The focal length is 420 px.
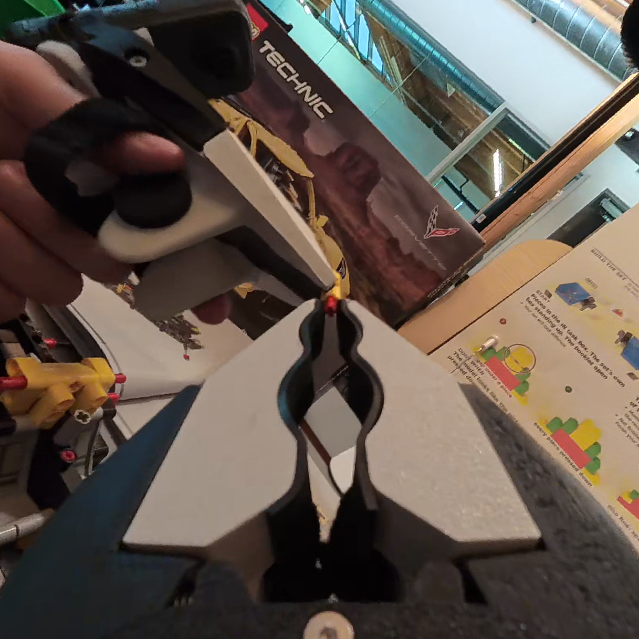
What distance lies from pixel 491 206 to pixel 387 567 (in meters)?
1.464

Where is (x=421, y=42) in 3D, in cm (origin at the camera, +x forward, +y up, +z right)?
(428.1, 267.0, 101.7)

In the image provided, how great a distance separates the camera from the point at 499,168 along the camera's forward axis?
3.948 m

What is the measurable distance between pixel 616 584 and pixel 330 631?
0.040 m

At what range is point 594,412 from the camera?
37.1 centimetres

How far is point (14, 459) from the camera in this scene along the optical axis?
0.175m

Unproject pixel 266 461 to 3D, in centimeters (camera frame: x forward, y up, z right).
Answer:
(7.6, -2.6, -0.9)

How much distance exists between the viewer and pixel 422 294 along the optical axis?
40.2 cm

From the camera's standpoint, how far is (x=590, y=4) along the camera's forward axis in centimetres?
276.7

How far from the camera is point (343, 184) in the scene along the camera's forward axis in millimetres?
435

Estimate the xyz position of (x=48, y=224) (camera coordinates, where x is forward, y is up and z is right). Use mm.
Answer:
(158, 33, -96)

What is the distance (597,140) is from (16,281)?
2.918 m

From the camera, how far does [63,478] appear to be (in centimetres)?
17.5

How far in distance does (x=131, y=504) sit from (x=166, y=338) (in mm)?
298

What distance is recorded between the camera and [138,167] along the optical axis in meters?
0.149

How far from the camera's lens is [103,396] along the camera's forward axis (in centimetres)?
18.6
